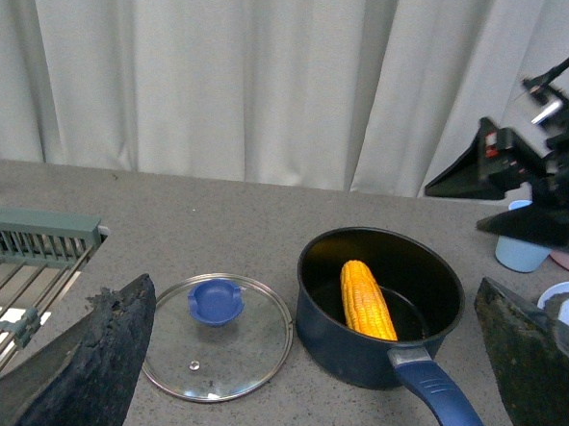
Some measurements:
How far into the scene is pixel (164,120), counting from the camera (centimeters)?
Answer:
About 66.7cm.
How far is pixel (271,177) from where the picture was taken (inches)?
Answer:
28.5in, roughly.
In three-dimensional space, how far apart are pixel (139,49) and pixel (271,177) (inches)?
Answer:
That's roughly 12.1in.
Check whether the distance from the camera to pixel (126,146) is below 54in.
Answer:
yep
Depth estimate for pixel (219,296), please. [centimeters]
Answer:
40.7cm or so.
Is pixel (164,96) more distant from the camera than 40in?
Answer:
nope
